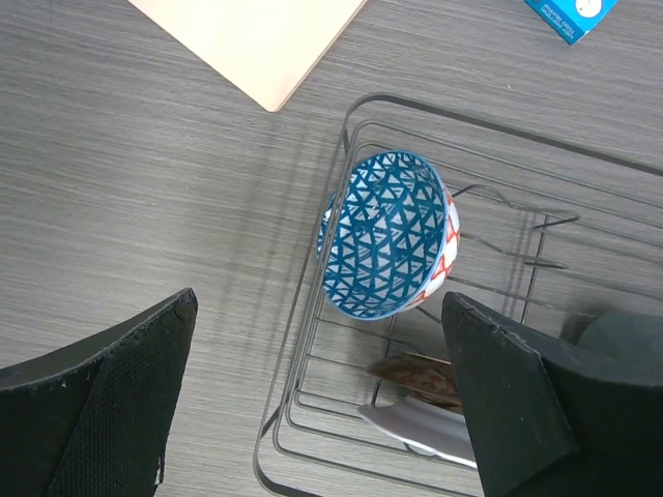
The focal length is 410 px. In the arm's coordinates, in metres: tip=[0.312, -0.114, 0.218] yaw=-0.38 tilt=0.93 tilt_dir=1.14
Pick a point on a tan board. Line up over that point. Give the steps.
Tan board: at (263, 44)
Spot straight below the gripper: (309, 284)
Gap right in the picture ≈ -0.039 m
Gap up in the picture ≈ 0.206 m
Picture right, in the arm's axes = (cos(yaw), sin(yaw)) = (cos(-0.38), sin(-0.38)) = (0.929, -0.371)
Picture up, in the arm's axes = (-sin(yaw), cos(yaw)) = (0.371, 0.929)
Move = gap right · picture right + gap up · picture up = -0.039 · (0.929, -0.371) + 0.206 · (0.371, 0.929) = (0.040, 0.206) m
Target = tip + move = (0.312, -0.114) + (0.040, 0.206) = (0.352, 0.092) m
Length of the move = √(0.040² + 0.206²) = 0.210 m
Lined up before the move (within 0.02 m)? 0.210 ≥ 0.02, so no
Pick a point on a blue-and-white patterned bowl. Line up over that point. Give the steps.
Blue-and-white patterned bowl: at (395, 245)
Spot straight below the gripper: (309, 284)
Gap right in the picture ≈ 0.066 m
Gap up in the picture ≈ 0.031 m
Picture right, in the arm's axes = (cos(yaw), sin(yaw)) = (cos(-0.38), sin(-0.38)) = (0.929, -0.371)
Picture up, in the arm's axes = (-sin(yaw), cos(yaw)) = (0.371, 0.929)
Move = gap right · picture right + gap up · picture up = 0.066 · (0.929, -0.371) + 0.031 · (0.371, 0.929) = (0.073, 0.004) m
Target = tip + move = (0.312, -0.114) + (0.073, 0.004) = (0.385, -0.110) m
Length of the move = √(0.073² + 0.004²) = 0.073 m
Lined up before the move (within 0.02 m)? 0.073 ≥ 0.02, so no
